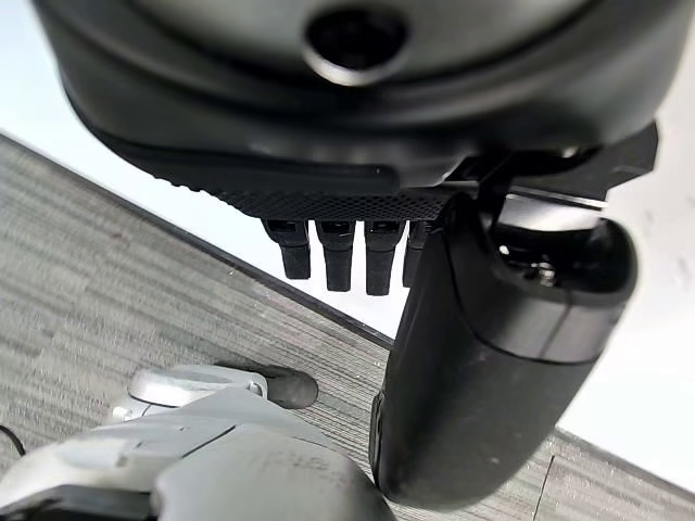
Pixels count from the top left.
Prompt: Identify the one closer to the camera: pixel 162,264 or pixel 303,431.
Response: Pixel 303,431

Prompt: Estimate the distance that separates pixel 370,269 and pixel 434,242. Report lengths in cm.
Response: Roughly 8.9 cm

Prompt: What is the distance between pixel 190,269 and pixel 175,499, measured point to point in cm?
Response: Roughly 54.5 cm

Prompt: Looking at this photo, what's the depth of pixel 370,269 in cm?
Response: Roughly 15.5 cm

Prompt: i need the depth for pixel 175,499
Report lengths in cm.
Response: Roughly 7.8 cm

Prompt: distance from pixel 162,264 to pixel 444,305 in cm?
Response: Roughly 60.0 cm

Prompt: Find which of pixel 190,269 and pixel 434,242 lies farther from the camera.
Response: Pixel 190,269

Prompt: What distance separates pixel 444,305 from the camera in cm?
Response: Roughly 6.4 cm

